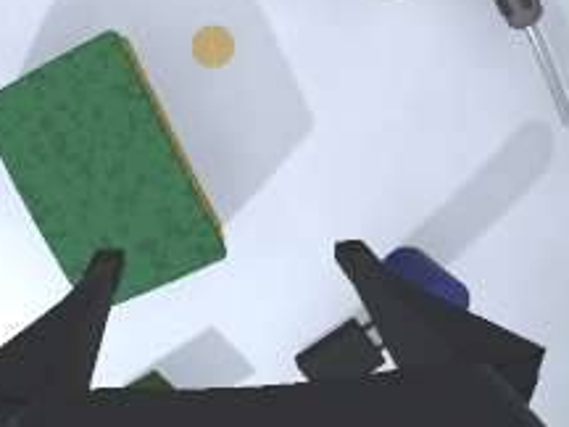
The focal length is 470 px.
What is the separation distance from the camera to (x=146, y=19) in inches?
7.55

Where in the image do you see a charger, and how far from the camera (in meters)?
[341,354], 0.249 meters

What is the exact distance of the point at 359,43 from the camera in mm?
216

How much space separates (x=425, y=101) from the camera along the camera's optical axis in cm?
23.2

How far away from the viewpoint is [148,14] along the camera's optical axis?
7.53 inches

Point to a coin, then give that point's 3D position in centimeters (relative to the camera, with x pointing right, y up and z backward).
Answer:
[212, 46], at (-3.2, 7.6, -20.0)

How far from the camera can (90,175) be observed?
17.4cm

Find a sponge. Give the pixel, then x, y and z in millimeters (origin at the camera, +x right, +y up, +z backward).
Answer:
(104, 167), at (-71, 17, -175)

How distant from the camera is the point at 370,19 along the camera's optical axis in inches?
8.39

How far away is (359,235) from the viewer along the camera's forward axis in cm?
24.6

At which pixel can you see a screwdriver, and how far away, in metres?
[517,3], 0.207 metres
